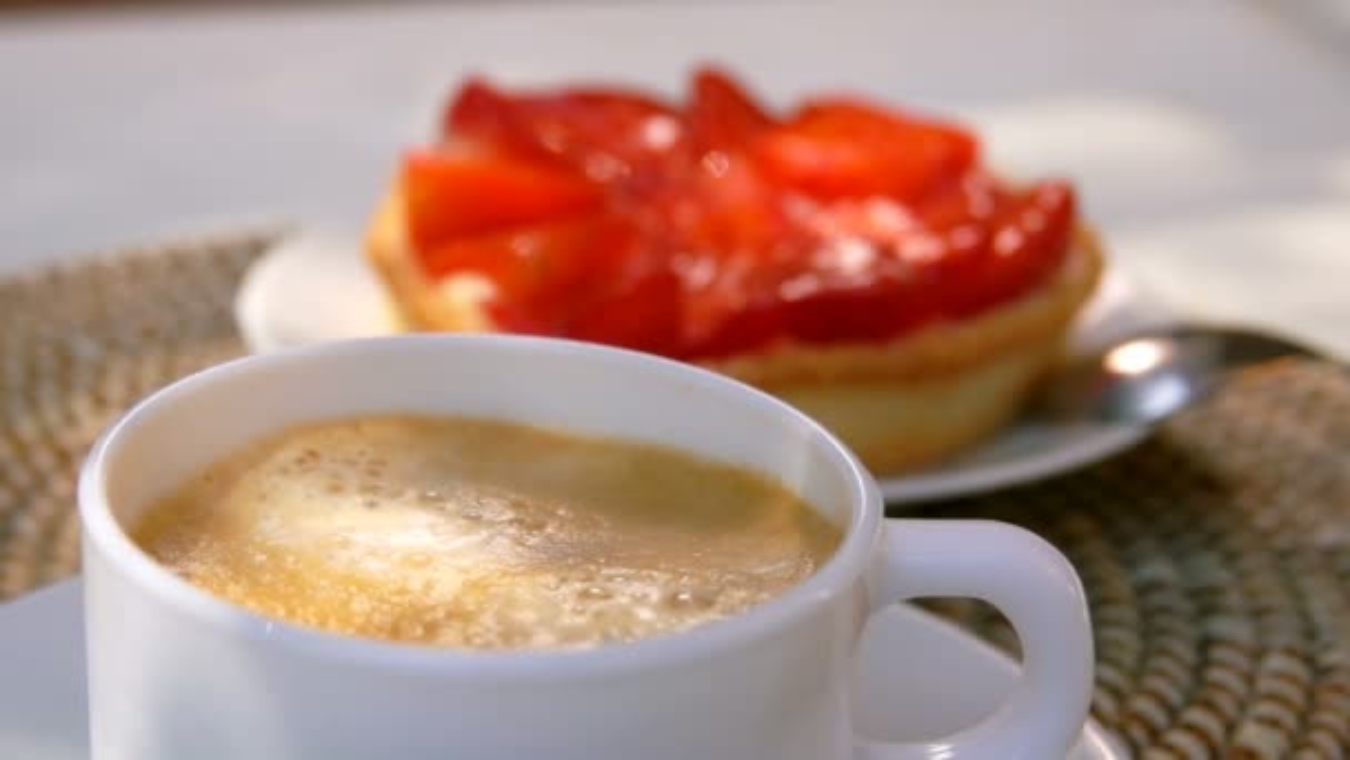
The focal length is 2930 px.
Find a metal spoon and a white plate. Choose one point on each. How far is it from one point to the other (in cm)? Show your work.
Metal spoon: pixel (1157, 374), depth ≈ 42.9 cm
White plate: pixel (356, 305), depth ≈ 44.9 cm
Gap in the image plane ≈ 12.0 cm
Depth gap = 44.9 − 42.9 = 2.0 cm
Total distance = √(gap in the image plane² + depth gap²) = √(12.0² + 2.0²) = 12.2 cm
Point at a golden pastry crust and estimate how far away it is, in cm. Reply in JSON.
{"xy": [847, 376], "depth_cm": 41.6}
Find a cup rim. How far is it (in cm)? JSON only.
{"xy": [478, 661], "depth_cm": 27.0}
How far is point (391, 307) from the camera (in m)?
0.450
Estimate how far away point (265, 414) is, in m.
0.311
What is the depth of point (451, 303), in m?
0.426
